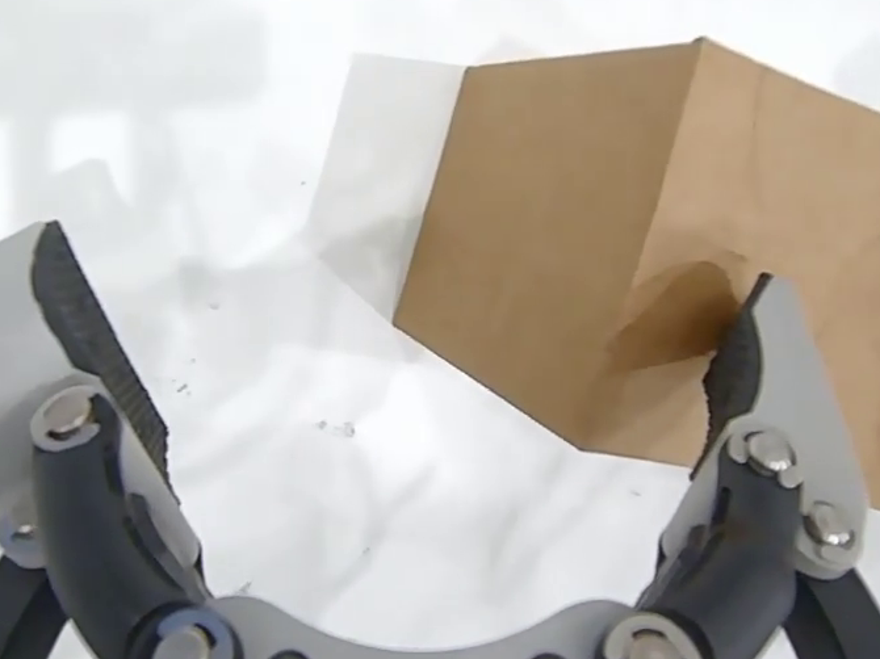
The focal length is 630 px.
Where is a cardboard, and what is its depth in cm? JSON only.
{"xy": [610, 205], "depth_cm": 12.2}
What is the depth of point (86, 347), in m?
0.087
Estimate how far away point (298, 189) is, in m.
0.162
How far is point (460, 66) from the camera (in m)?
0.178
